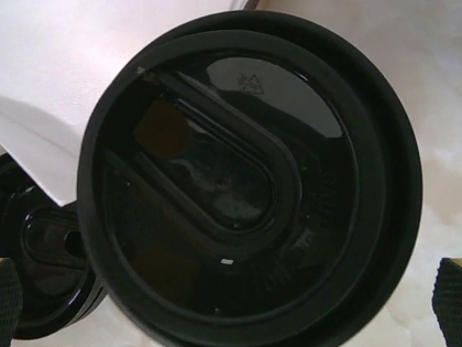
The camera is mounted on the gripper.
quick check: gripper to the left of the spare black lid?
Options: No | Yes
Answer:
No
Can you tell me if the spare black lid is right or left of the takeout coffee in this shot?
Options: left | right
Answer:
left
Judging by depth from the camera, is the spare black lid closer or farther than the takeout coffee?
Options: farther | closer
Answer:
farther
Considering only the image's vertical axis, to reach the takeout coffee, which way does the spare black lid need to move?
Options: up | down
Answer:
up
